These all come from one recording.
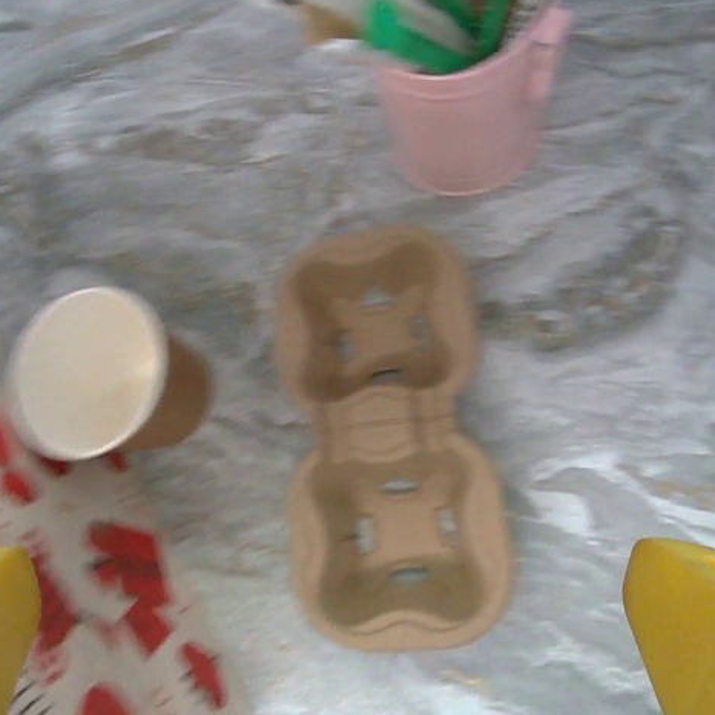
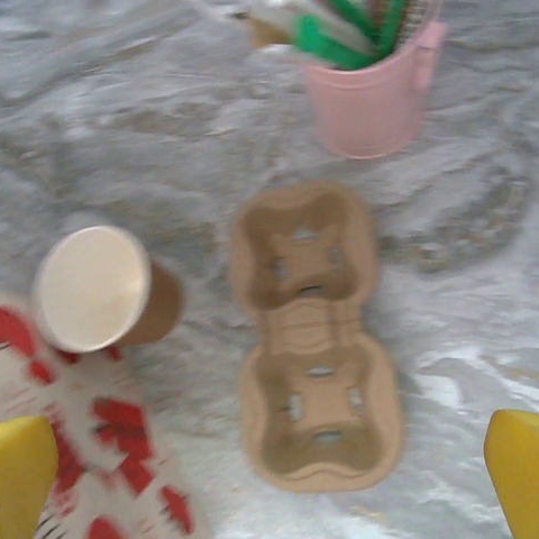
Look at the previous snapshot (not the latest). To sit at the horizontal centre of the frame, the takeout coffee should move right.
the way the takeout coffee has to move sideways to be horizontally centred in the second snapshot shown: right.
